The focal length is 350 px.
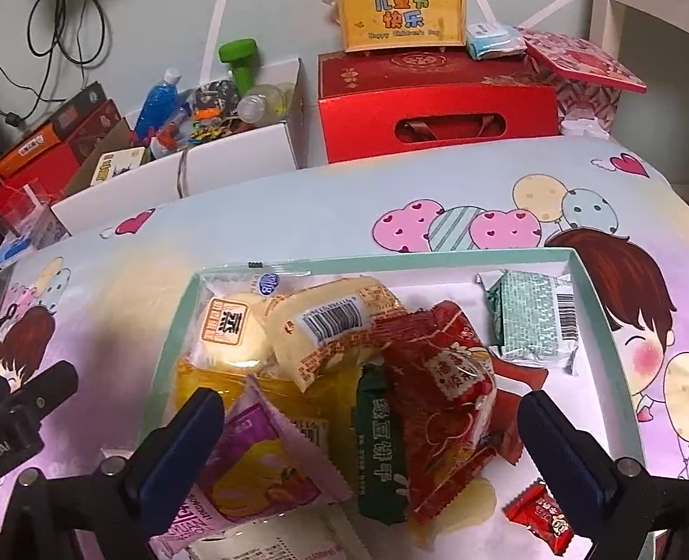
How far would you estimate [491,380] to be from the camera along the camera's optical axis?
119 millimetres

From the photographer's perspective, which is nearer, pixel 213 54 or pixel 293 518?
pixel 293 518

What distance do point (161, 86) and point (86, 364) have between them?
51.8 cm

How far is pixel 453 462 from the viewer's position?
114 mm

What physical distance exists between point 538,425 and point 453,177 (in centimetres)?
29.0

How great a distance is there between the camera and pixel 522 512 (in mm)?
138

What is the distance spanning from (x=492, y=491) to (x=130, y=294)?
13.41 inches

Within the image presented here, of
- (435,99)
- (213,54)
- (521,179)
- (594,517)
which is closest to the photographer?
(594,517)

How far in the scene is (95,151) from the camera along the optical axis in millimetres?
527

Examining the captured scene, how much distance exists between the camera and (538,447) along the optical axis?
0.081 metres

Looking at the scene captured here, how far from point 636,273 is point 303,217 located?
0.299 meters

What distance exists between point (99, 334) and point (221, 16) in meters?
0.582

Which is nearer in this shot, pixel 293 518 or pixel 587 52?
pixel 293 518

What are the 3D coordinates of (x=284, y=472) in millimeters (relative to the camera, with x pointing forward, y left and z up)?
(122, 25, -75)

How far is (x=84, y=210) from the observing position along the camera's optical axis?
424mm

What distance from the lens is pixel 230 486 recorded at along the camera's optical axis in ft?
0.377

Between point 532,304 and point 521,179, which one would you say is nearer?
point 532,304

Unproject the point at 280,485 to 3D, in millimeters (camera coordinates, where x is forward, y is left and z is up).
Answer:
(120, 26, -79)

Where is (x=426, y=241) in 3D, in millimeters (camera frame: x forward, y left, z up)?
(283, -67, 31)

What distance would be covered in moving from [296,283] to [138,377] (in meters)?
0.153

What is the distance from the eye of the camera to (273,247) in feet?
1.017

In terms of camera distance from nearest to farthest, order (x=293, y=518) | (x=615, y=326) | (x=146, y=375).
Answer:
(x=293, y=518) < (x=615, y=326) < (x=146, y=375)

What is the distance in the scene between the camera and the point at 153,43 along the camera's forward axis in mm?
511
